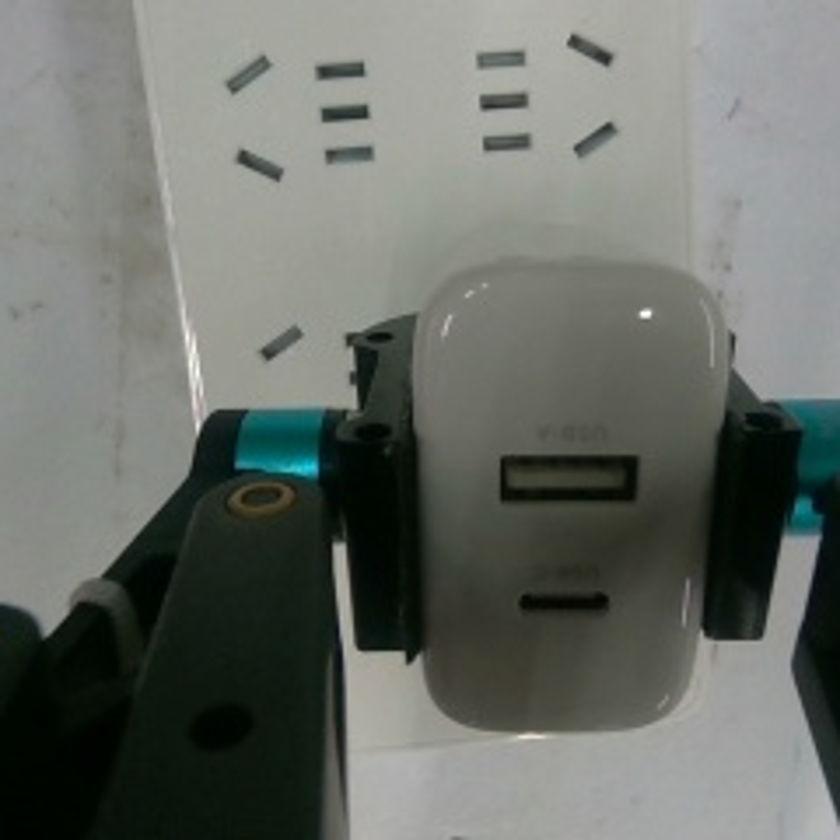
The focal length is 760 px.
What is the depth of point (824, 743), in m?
0.08
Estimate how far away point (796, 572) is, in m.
0.17
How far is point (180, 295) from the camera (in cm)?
12.4
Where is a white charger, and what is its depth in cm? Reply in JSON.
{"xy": [561, 509], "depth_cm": 9.0}
